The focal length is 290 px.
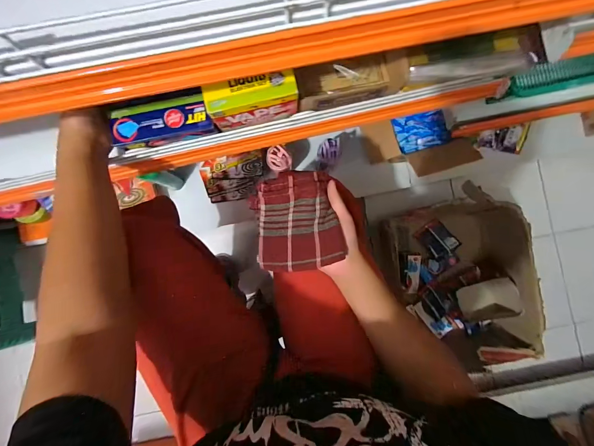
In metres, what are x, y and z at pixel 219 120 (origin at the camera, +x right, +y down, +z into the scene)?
(-0.100, -0.132, 0.376)

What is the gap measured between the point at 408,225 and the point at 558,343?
2.314ft

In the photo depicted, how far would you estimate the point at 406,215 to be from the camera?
923 millimetres

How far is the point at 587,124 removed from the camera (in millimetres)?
852

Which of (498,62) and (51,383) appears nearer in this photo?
(51,383)

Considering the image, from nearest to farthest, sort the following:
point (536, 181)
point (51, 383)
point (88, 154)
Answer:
point (51, 383) → point (88, 154) → point (536, 181)

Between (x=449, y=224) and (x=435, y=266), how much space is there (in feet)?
0.453

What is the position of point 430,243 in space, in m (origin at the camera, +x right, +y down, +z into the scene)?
(0.420, 0.064, 0.924)

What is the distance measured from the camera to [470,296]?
0.936m

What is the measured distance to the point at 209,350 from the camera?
1.368ft

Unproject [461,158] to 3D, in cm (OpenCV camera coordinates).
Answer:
(40.7, -15.9, 72.3)

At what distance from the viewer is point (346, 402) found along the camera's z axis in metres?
0.321

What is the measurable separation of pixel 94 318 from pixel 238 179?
1.754 ft

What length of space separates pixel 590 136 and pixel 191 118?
1.119 meters

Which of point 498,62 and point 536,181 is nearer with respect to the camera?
point 498,62

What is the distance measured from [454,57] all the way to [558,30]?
118mm

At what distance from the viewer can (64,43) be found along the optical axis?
245 mm

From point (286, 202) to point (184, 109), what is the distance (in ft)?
0.592

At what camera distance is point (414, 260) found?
903mm

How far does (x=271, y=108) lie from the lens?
37.5 cm

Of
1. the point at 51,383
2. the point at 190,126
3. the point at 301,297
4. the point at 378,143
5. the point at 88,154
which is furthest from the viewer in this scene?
the point at 378,143

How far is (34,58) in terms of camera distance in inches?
9.13

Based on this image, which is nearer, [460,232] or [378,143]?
[378,143]
